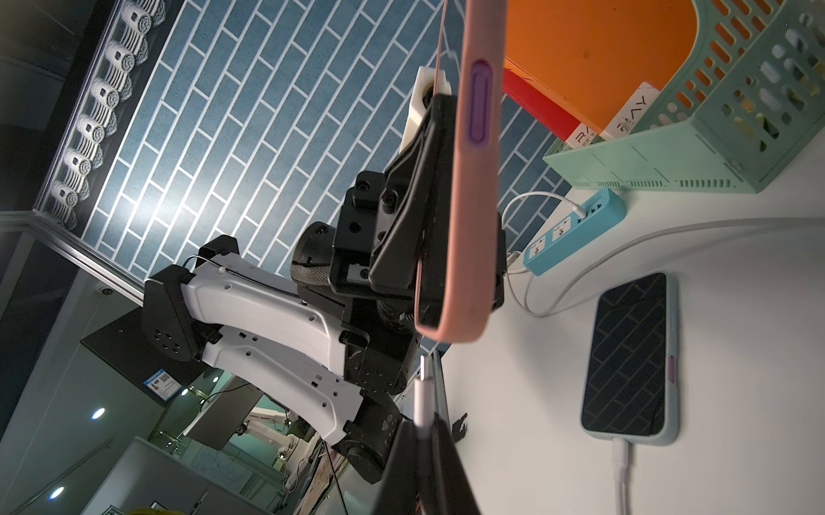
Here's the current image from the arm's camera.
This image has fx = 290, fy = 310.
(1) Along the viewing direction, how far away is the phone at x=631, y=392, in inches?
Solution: roughly 9.0 in
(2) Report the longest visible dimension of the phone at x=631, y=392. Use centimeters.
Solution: roughly 14.3 cm
